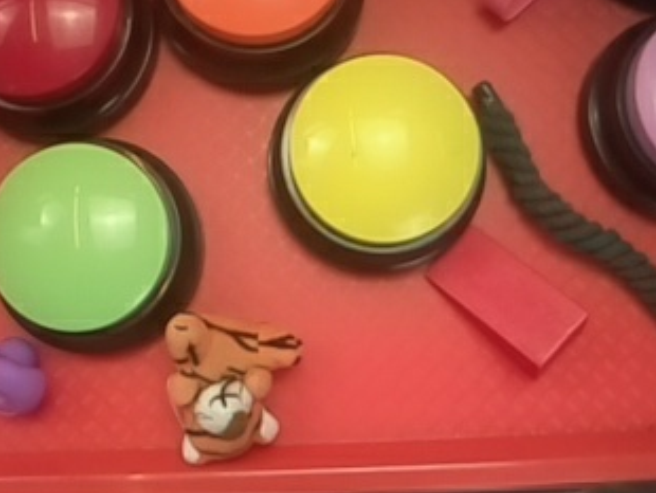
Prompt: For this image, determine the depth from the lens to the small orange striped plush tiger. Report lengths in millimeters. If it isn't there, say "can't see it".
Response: 252

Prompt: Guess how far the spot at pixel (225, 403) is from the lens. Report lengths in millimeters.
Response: 247

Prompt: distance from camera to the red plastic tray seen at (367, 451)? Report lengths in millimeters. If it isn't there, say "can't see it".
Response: 272

